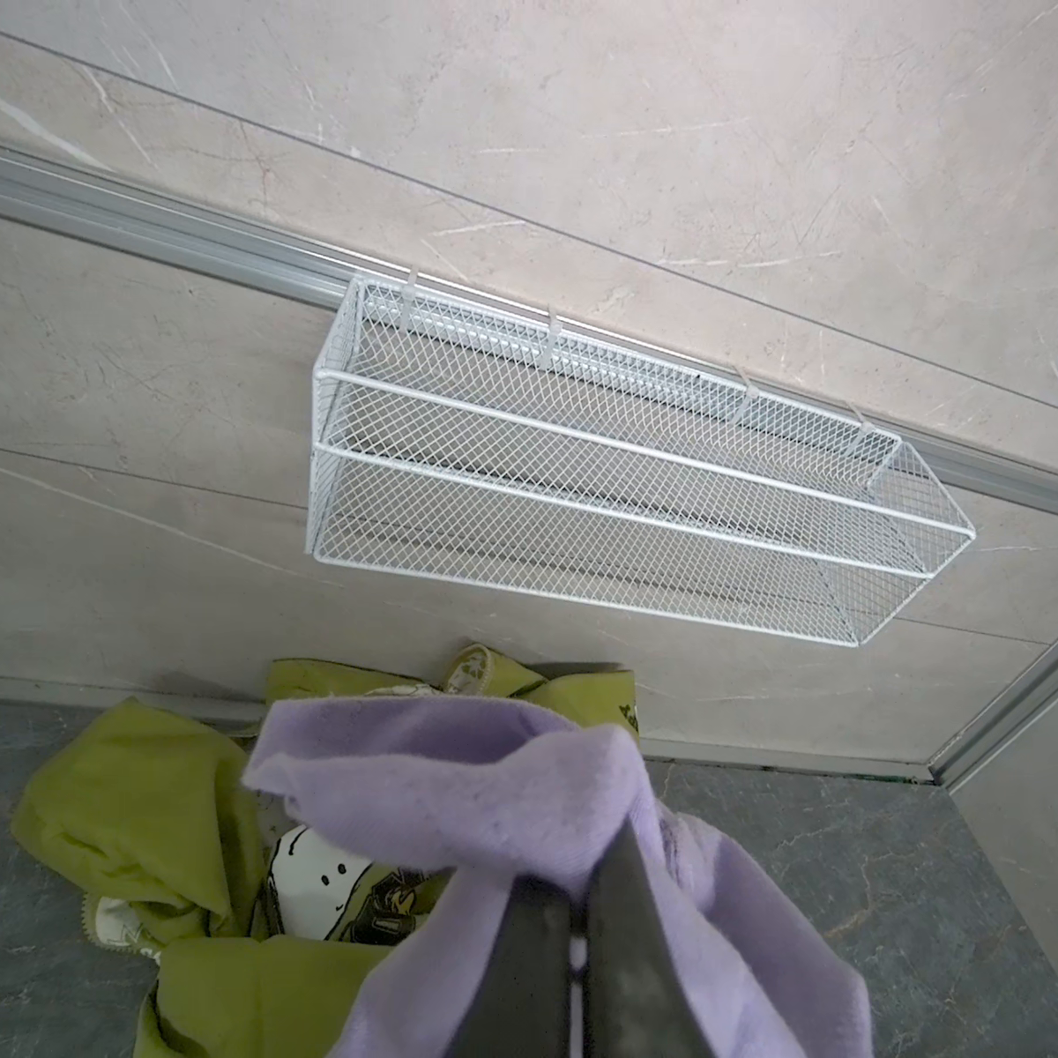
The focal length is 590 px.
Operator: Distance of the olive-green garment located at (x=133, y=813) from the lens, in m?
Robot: 0.397 m
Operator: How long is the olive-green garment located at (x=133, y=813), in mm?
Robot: 174 mm
